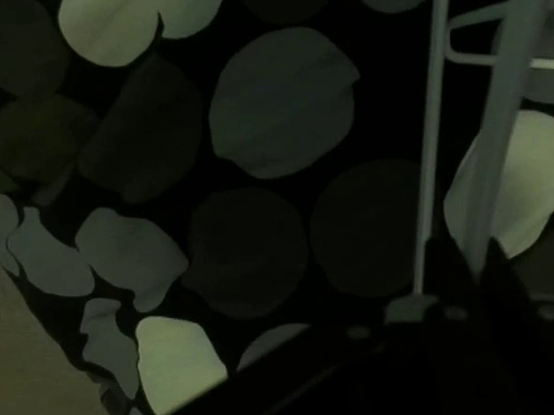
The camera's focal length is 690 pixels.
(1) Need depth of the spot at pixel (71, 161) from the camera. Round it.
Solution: Approximately 41 centimeters
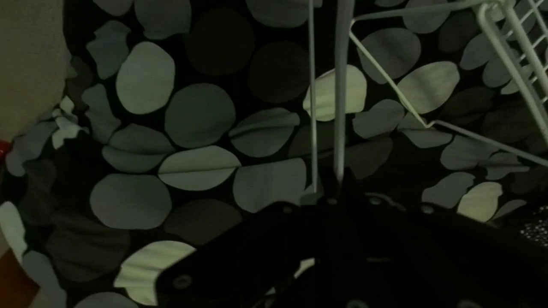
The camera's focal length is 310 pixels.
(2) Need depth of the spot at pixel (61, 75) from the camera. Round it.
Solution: Approximately 100 centimeters
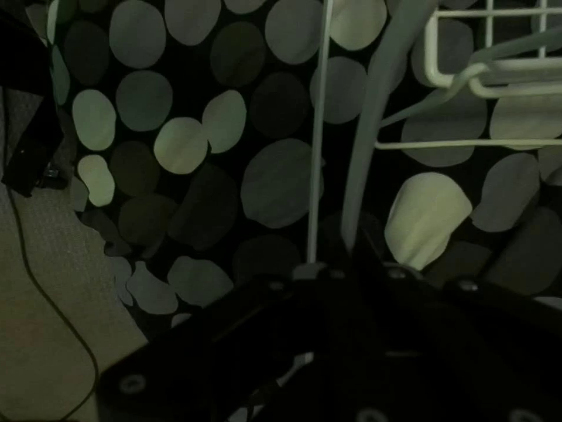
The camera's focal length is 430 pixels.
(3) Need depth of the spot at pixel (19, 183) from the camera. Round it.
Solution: Approximately 102 centimeters
